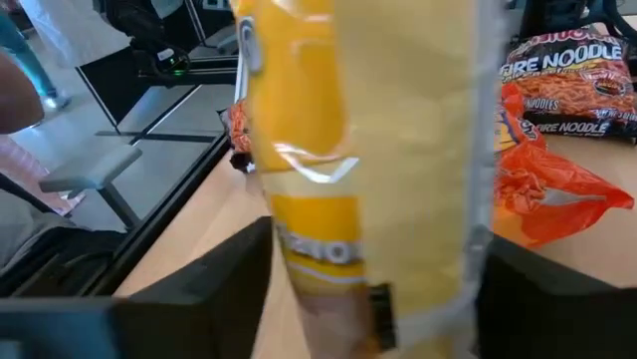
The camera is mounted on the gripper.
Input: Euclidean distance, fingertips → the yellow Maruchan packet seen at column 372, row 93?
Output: Roughly 2.5 in.
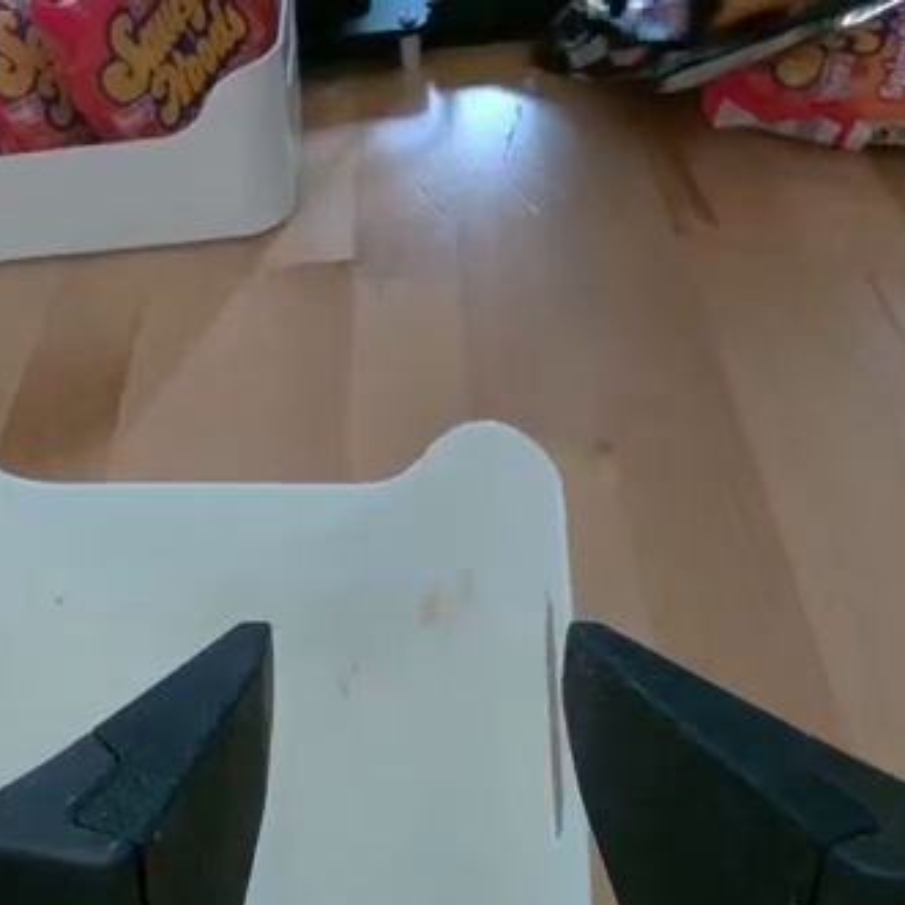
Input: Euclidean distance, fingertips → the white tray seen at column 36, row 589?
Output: Roughly 8.3 in.
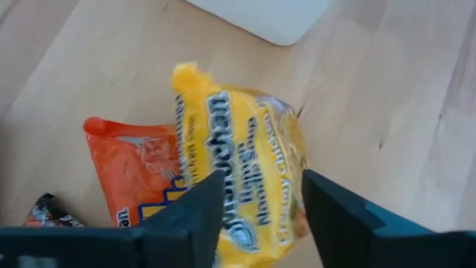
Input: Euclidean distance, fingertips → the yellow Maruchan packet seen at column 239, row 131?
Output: Roughly 2.0 in.
